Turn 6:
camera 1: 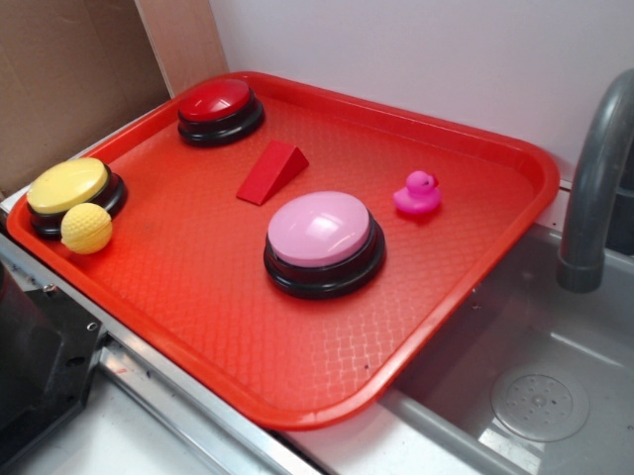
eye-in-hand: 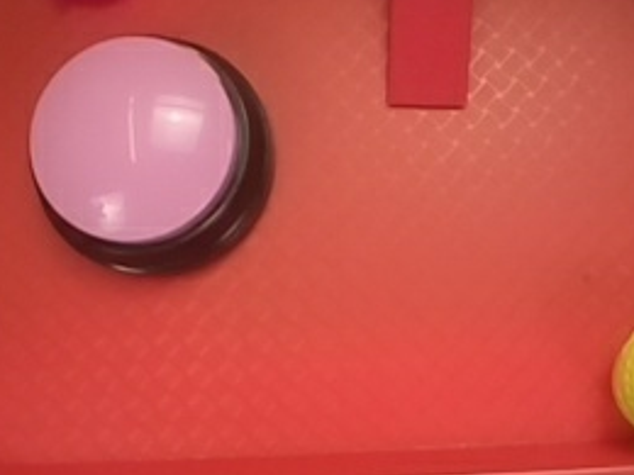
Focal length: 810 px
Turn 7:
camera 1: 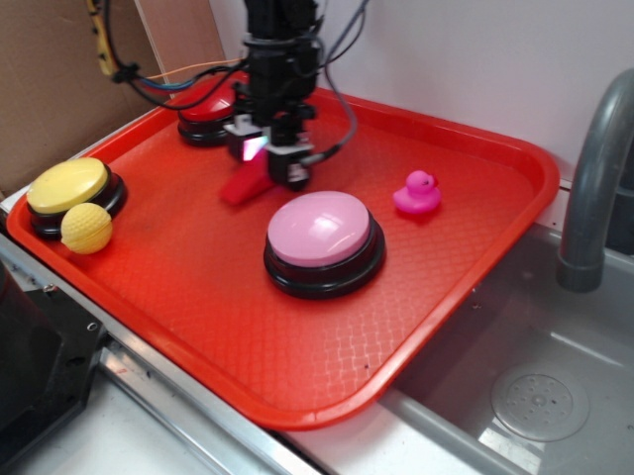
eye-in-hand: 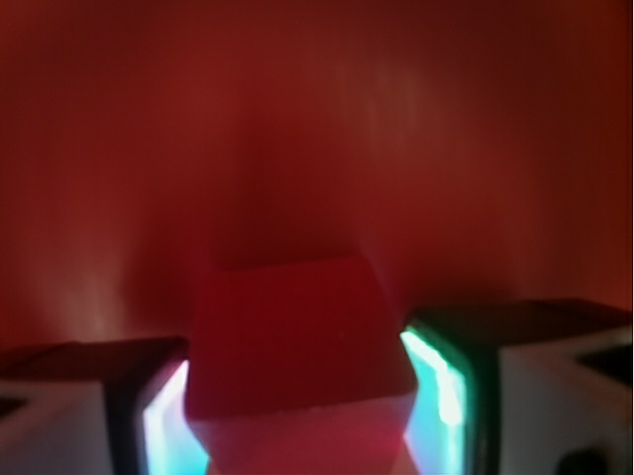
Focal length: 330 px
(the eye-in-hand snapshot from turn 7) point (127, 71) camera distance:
65 millimetres
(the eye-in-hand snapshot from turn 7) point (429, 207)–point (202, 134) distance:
53 millimetres
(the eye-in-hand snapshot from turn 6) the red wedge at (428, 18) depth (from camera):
300 millimetres
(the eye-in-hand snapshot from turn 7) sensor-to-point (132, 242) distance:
76 millimetres
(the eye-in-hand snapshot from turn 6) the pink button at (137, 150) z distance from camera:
270 millimetres
